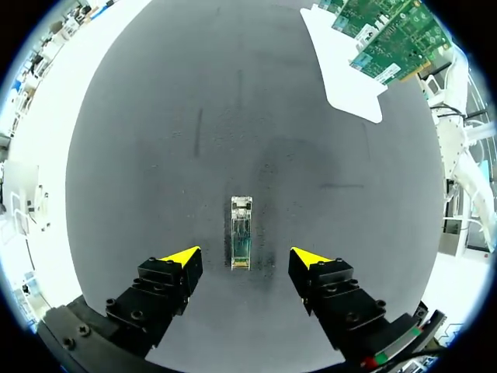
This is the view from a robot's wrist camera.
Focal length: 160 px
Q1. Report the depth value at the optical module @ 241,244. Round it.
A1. Around 0.12 m.

